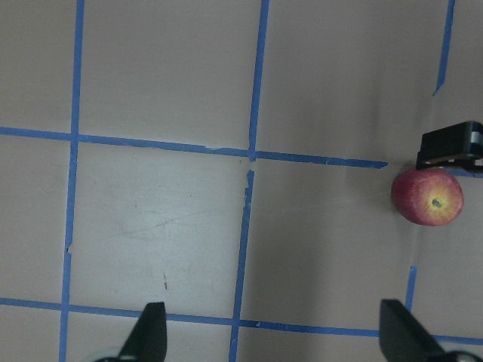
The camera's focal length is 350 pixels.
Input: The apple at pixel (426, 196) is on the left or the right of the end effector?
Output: Right.
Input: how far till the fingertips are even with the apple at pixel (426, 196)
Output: 25.8 centimeters.
